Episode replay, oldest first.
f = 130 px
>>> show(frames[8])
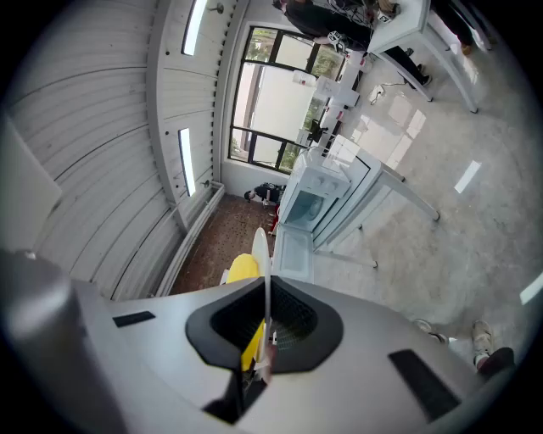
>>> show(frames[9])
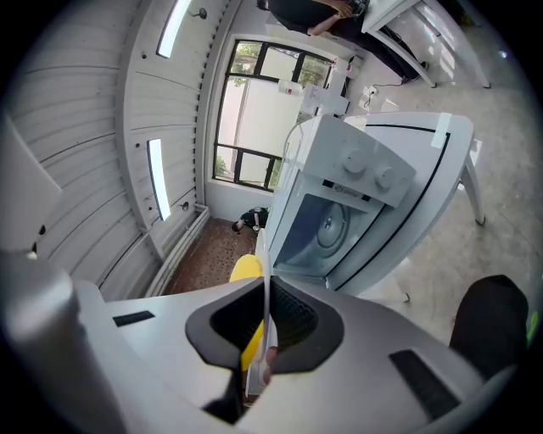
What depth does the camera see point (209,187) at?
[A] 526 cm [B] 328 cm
B
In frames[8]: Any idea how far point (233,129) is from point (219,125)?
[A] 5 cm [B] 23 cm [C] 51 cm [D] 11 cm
C
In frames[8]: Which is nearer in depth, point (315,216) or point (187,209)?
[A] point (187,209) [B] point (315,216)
B
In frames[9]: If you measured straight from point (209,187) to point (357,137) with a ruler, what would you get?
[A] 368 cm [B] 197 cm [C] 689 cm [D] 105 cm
A
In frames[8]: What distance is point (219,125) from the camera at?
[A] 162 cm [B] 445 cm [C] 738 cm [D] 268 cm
D
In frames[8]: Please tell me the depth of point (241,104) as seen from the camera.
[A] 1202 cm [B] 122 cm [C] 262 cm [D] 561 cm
C
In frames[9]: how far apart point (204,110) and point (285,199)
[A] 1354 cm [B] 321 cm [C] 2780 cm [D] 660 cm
B
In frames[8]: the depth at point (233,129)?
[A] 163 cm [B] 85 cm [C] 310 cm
C
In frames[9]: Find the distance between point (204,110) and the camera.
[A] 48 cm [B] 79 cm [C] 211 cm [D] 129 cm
C
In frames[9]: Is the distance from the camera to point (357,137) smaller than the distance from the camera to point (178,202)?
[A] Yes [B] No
A
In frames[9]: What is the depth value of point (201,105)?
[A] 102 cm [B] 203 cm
B
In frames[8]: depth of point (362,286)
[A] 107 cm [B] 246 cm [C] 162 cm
A
